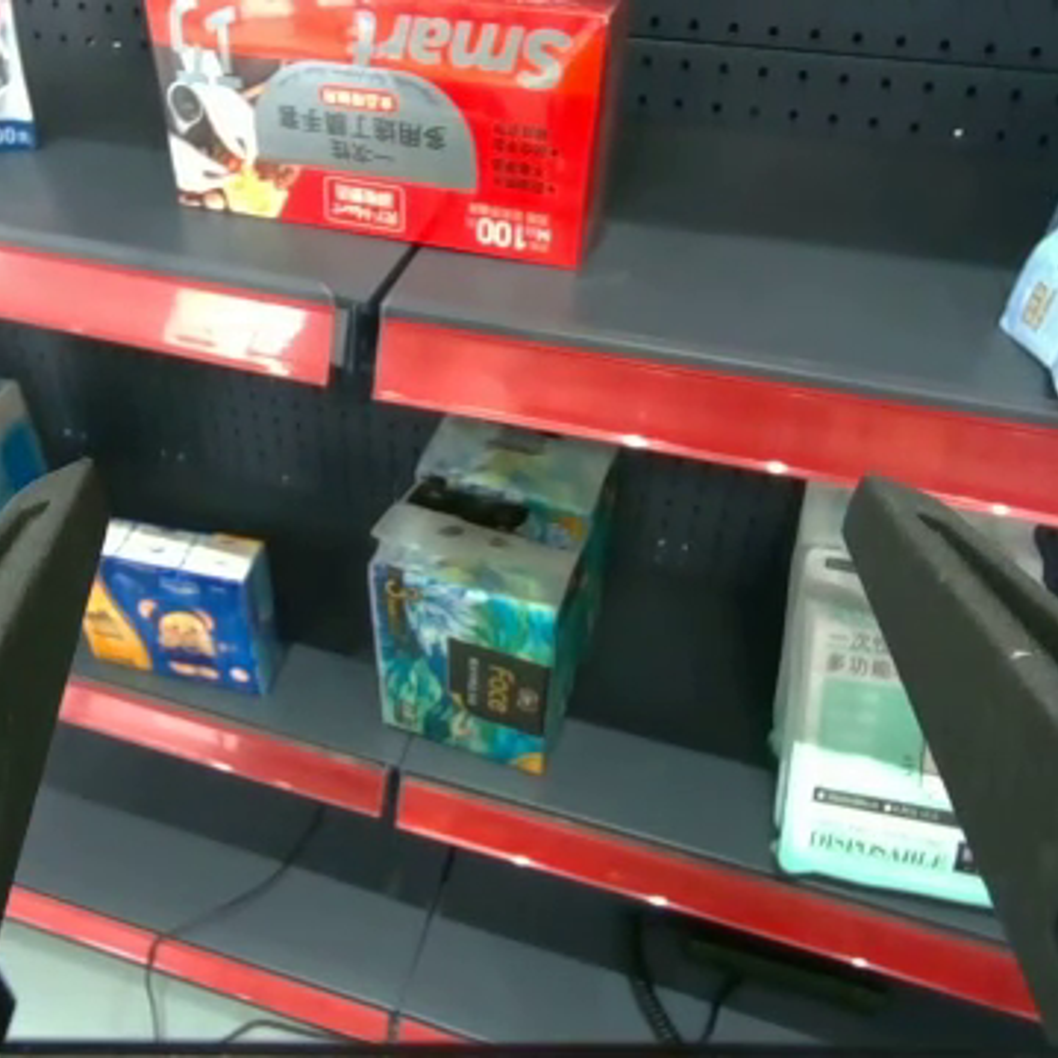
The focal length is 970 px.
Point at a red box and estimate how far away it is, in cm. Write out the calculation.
Pixel: (401, 119)
Edge pixels: (171, 133), (606, 133)
Span in the image = 606 - 171 = 435 px
Physical span ≈ 23.0 cm
Distance = focal length × physical span / span in the image = 970 × 23.0 / 435 = 51.3 cm
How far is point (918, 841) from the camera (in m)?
0.648
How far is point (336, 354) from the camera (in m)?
0.476
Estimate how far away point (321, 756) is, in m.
0.733
